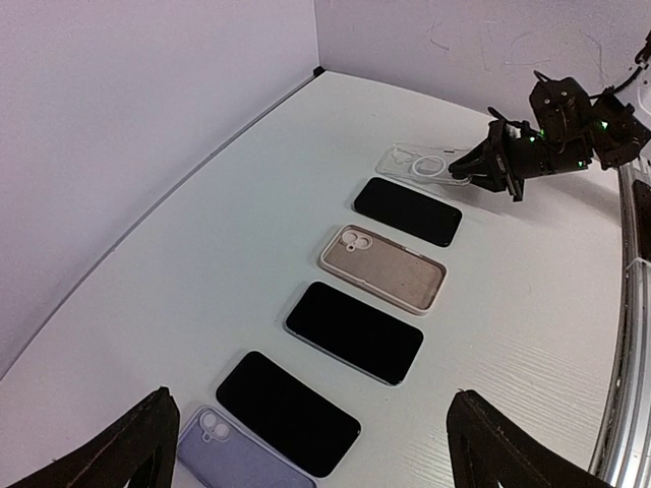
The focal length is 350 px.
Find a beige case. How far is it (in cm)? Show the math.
Pixel: (360, 256)
Edges: (332, 241), (436, 293)
Apparent span = sqrt((436 - 332)**2 + (293 - 241)**2) = 116 px
Physical span ~ 14.9 cm
Distance from the camera = focal length * physical span / apparent span = 350 * 14.9 / 116 = 45.0 cm
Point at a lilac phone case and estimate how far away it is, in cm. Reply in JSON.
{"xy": [218, 452], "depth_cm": 29.7}
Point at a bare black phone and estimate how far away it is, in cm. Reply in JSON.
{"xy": [351, 330], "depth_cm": 37.0}
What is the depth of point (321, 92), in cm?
71.8
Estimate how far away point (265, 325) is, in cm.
39.1
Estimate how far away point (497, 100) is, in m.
0.619
